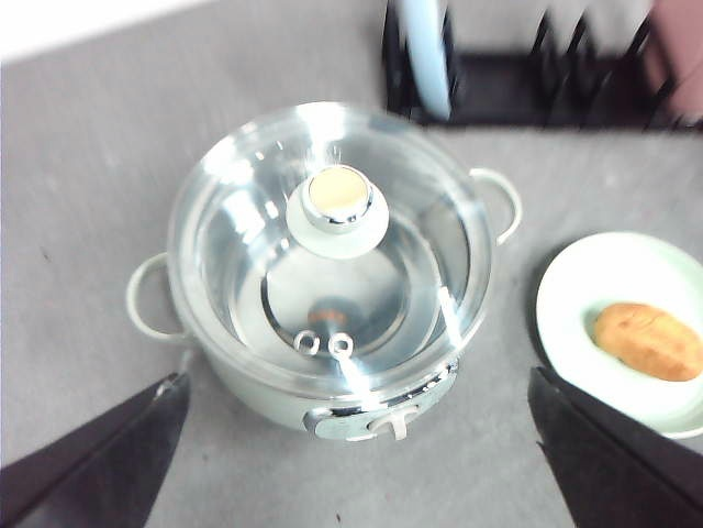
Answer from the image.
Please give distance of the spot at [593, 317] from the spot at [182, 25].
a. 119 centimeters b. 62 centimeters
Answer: b.
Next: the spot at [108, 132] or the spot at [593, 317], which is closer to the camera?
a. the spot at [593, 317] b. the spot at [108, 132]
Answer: a.
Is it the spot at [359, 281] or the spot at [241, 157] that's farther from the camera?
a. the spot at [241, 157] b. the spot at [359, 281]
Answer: b.
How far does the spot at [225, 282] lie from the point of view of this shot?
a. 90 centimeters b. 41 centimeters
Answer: b.
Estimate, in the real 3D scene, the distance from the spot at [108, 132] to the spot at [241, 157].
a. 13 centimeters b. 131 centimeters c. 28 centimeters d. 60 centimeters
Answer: c.
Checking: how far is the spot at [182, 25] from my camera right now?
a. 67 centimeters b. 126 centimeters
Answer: a.
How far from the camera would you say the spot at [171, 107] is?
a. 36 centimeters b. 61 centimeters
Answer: b.
